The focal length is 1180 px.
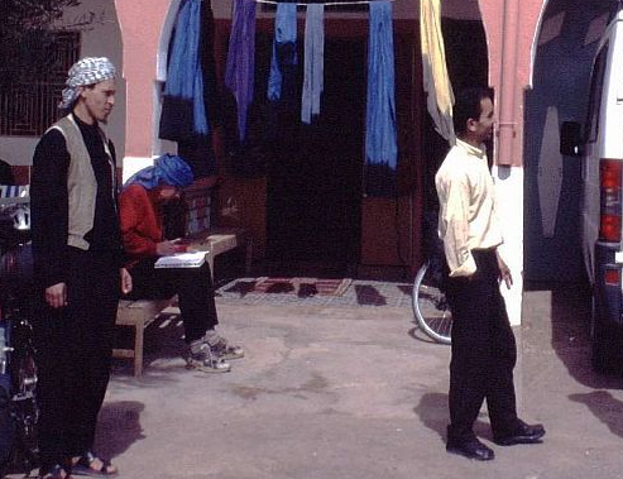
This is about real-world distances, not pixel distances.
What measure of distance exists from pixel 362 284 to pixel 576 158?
240 centimetres

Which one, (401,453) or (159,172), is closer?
(401,453)

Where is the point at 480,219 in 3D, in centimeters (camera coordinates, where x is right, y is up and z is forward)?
(81, 10, 565)

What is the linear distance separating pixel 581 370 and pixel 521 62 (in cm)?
244

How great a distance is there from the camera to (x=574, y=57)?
36.6 feet

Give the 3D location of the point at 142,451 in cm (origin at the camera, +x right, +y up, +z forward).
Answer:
(-84, -105, 583)

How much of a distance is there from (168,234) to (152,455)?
3.96 metres

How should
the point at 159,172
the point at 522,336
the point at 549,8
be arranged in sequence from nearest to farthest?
1. the point at 159,172
2. the point at 522,336
3. the point at 549,8

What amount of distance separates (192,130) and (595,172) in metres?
3.32

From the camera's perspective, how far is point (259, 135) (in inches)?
374

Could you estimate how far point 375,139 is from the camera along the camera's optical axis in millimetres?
9303

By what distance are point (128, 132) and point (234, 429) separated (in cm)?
361

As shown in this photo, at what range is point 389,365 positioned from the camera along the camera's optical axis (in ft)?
25.7

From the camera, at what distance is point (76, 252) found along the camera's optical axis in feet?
16.4

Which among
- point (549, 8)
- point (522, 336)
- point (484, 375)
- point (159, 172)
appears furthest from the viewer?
point (549, 8)

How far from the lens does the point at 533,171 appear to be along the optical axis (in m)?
11.3

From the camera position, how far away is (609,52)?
7.03m

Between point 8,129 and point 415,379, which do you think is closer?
point 415,379

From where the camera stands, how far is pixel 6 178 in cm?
1116

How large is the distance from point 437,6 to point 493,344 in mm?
3902

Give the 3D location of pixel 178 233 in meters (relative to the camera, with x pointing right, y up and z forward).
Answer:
(-1.11, 0.05, 9.81)

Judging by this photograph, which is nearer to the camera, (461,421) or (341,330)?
(461,421)

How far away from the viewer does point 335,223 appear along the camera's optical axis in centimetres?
1202
